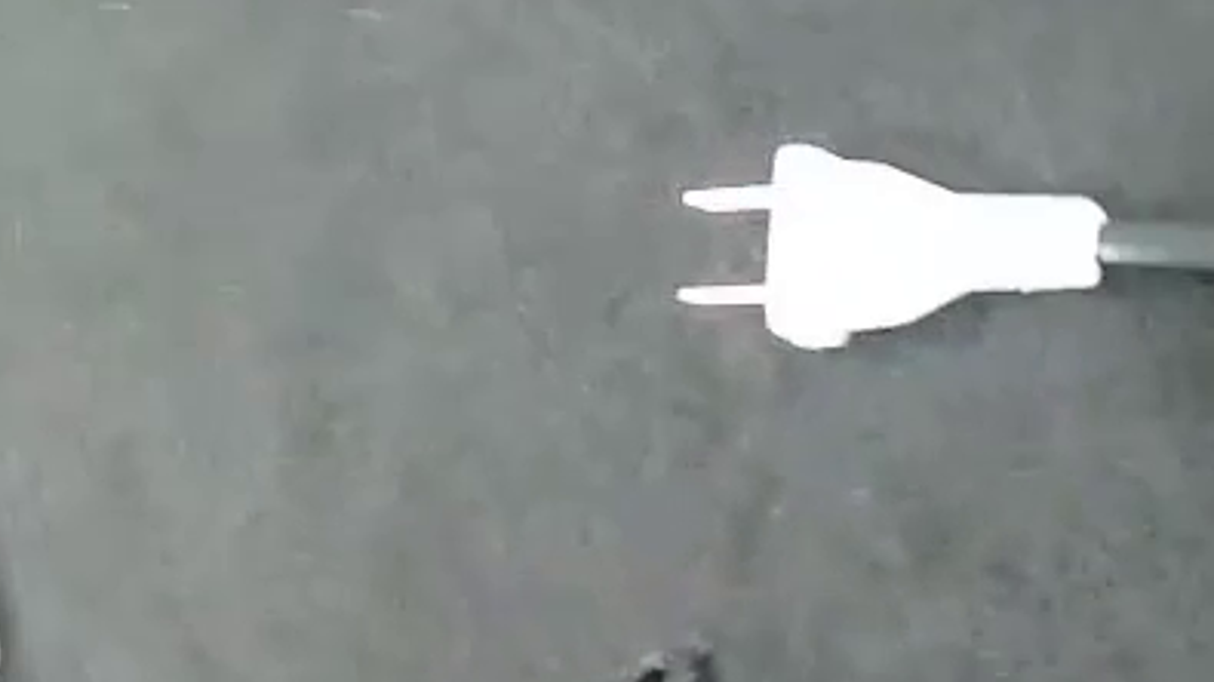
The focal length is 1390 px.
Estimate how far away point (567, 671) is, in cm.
21.3
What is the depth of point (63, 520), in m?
0.267
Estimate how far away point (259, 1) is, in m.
0.238
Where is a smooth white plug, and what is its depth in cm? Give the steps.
Position in the image: (874, 247)
Opposite edges: (875, 330), (905, 173)
Size in the image = √((905 − 875)² + (330 − 173)²) = 160 px
True size ≈ 2.1 cm
Distance = focal length × true size / size in the image = 1390 × 2.1 / 160 = 18.2 cm
